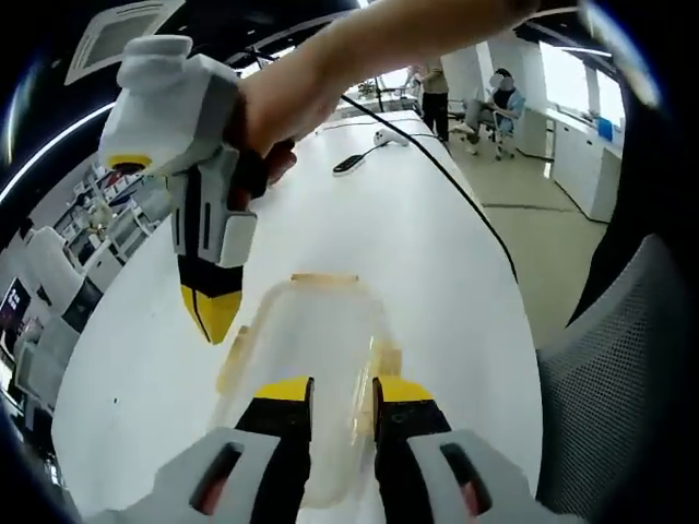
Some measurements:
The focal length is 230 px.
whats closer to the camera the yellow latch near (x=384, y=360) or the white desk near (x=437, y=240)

The yellow latch.

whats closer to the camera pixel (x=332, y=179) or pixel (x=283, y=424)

Pixel (x=283, y=424).

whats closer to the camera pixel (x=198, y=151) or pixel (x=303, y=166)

Pixel (x=198, y=151).

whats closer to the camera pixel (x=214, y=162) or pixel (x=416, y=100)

Pixel (x=214, y=162).

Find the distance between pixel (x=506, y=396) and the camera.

14.6 cm.

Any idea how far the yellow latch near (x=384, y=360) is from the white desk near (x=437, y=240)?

18.8 cm.

